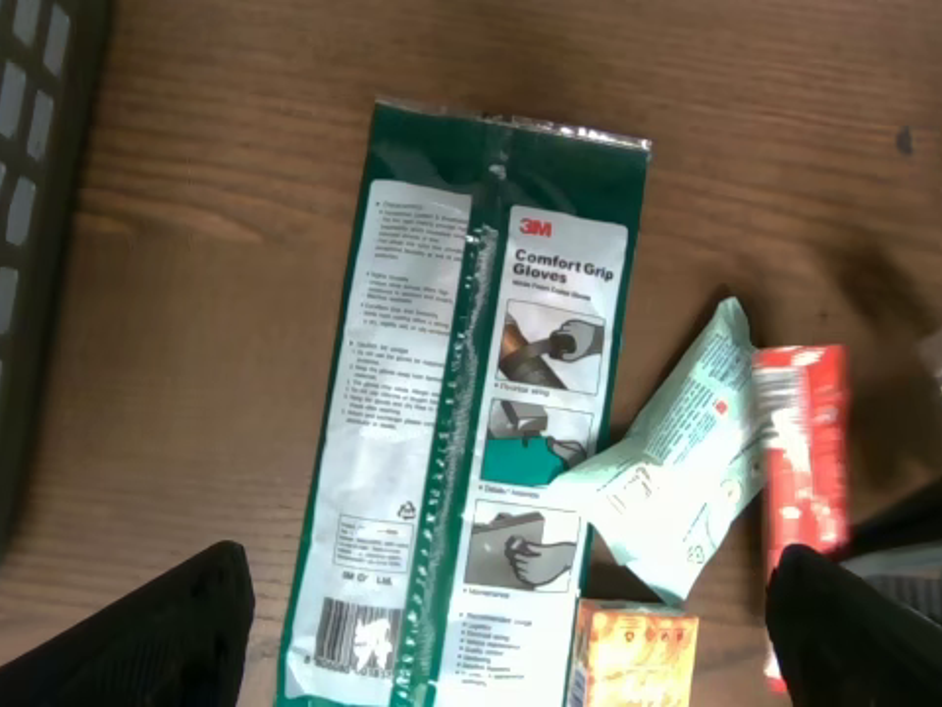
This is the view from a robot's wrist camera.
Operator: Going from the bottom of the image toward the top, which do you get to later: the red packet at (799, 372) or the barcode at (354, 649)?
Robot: The red packet.
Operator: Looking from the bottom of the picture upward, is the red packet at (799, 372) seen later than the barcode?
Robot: Yes.
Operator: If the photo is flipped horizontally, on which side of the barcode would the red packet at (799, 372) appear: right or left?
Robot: Left.
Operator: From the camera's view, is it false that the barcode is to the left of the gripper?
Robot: No.
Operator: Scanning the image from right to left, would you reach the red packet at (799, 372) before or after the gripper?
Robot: Before.
